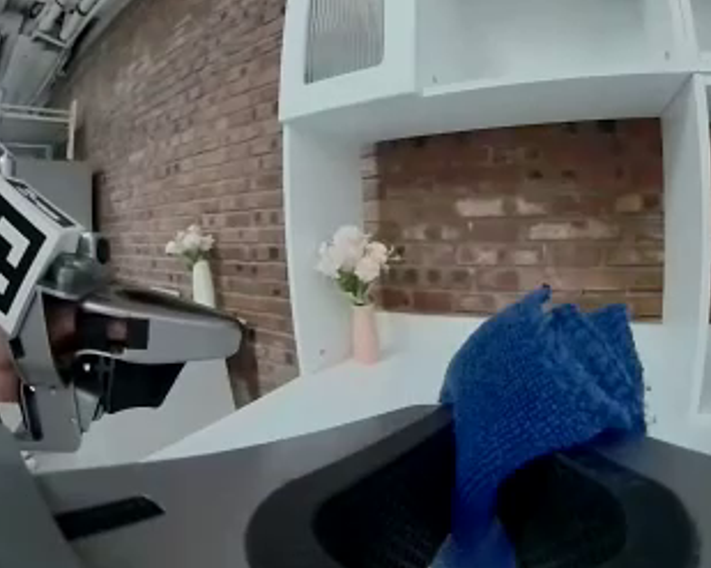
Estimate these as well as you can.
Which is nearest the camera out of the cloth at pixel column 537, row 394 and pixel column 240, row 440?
The cloth at pixel column 537, row 394
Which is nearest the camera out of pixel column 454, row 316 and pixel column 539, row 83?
Pixel column 539, row 83
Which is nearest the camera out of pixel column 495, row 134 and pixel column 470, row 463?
Pixel column 470, row 463
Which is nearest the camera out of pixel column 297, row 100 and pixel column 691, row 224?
Pixel column 691, row 224
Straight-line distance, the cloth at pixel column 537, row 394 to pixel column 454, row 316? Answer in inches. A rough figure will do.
About 32 in
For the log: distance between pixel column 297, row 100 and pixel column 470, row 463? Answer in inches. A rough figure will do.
About 27 in
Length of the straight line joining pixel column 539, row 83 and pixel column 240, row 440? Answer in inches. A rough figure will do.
About 27 in
